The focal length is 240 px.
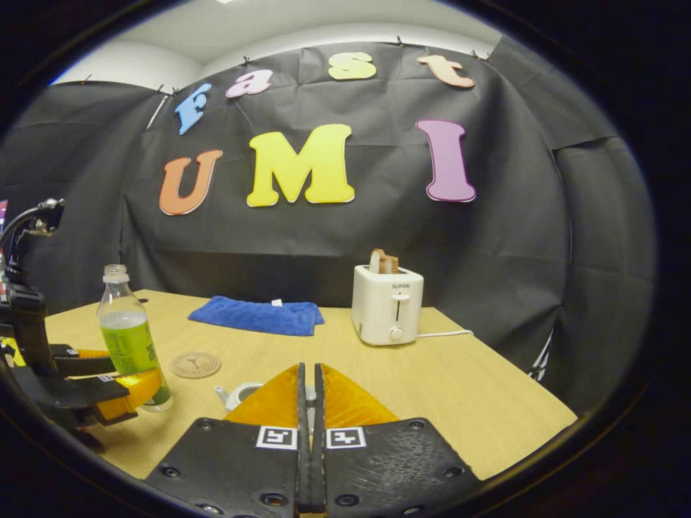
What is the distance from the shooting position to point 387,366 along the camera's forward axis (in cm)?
37.6

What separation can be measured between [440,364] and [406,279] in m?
0.199

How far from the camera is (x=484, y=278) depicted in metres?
0.674

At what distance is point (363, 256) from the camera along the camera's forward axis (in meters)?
0.732

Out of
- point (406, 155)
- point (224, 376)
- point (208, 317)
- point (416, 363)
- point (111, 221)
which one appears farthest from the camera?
point (111, 221)

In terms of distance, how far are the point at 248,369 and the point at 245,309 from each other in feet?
1.009

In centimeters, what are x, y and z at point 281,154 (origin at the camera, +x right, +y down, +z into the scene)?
(-21.2, -43.3, 75.4)

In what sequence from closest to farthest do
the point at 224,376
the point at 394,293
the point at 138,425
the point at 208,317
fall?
the point at 138,425 < the point at 224,376 < the point at 394,293 < the point at 208,317

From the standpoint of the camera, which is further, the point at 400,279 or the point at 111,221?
the point at 111,221

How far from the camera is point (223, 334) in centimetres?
45.9

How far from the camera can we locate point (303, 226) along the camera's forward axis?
0.750 m

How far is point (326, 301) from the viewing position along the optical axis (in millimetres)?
762

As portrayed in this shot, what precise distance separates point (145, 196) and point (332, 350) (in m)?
1.248

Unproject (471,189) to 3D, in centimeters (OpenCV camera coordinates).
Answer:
(40.2, -25.2, 64.1)

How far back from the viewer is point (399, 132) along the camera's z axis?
67.7 cm

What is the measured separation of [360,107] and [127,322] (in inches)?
36.94

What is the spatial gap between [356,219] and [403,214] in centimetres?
14.5

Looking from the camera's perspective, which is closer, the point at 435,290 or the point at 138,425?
the point at 138,425

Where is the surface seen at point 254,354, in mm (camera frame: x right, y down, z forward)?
(-168, 203, 390)

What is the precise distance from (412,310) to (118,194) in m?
1.495

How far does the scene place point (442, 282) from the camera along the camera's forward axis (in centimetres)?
72.1

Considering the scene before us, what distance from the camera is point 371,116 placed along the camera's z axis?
0.696 meters

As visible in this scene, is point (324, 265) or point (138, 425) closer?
point (138, 425)
